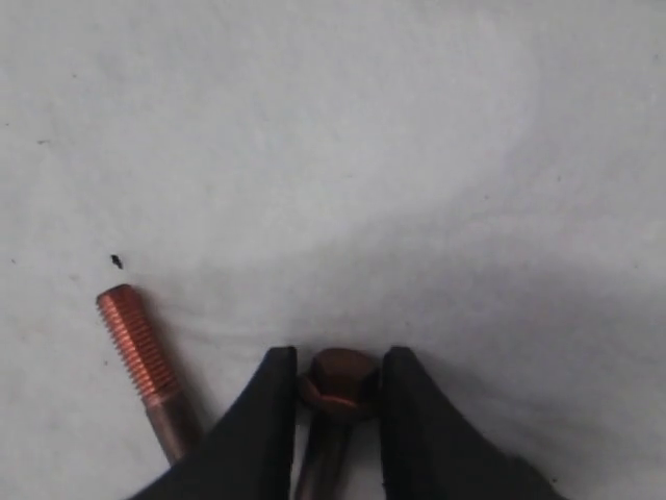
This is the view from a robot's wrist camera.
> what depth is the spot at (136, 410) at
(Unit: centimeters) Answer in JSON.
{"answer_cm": 12.6}
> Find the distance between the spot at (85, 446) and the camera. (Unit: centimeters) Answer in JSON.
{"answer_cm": 12.8}
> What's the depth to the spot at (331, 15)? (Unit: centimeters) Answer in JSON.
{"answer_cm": 11.6}
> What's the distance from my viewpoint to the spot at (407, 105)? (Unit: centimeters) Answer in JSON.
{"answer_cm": 11.5}
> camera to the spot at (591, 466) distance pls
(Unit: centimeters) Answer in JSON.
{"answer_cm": 11.5}
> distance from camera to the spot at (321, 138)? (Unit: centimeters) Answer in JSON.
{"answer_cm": 11.7}
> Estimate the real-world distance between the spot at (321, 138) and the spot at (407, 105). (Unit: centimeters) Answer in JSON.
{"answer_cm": 2.1}
